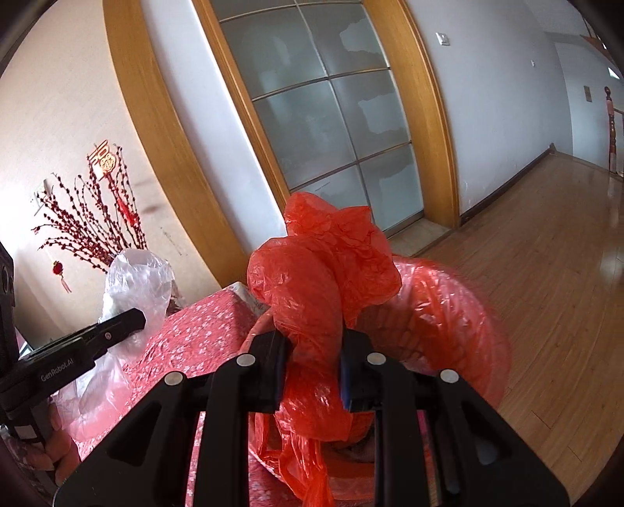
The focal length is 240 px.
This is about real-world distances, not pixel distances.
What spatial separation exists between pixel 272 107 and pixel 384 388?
4.044 ft

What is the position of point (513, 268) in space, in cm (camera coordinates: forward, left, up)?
(93.8, -106.4, -7.9)

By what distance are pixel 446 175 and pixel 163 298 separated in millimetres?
1469

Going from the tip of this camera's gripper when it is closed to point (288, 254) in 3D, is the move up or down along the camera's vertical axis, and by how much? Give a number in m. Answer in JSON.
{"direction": "up", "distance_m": 0.036}

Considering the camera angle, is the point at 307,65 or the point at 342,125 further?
the point at 342,125

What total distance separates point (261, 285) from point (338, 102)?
51.33 inches

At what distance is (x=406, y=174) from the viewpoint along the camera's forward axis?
142.8 cm

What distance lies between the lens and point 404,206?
5.002 feet

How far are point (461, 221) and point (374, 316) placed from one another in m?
1.39

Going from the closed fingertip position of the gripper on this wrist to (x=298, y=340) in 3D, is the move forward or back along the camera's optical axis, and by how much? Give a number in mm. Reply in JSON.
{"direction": "back", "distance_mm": 38}

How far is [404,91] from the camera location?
110.7cm

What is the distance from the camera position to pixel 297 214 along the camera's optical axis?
150mm

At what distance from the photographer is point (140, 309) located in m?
0.15

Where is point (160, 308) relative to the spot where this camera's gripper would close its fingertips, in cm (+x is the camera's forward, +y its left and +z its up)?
(3.8, 12.6, -0.9)

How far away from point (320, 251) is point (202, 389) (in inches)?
3.28

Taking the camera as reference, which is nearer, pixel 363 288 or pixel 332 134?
pixel 363 288

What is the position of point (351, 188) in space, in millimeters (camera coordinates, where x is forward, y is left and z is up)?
(1341, -233, 376)

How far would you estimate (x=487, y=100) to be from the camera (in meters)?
1.07

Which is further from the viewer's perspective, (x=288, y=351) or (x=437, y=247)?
(x=437, y=247)

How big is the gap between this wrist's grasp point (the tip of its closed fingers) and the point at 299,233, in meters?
0.05

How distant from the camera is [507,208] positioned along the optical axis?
4.342 ft

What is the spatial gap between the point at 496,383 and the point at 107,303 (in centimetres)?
31.2

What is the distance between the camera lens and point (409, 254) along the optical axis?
1.35m

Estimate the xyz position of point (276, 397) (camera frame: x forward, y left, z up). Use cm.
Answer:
(6.6, 1.1, -4.5)

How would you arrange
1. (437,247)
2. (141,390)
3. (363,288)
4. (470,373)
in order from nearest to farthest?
(363,288)
(470,373)
(141,390)
(437,247)

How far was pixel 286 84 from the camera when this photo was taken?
0.98 meters

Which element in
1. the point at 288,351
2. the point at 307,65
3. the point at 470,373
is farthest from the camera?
the point at 307,65
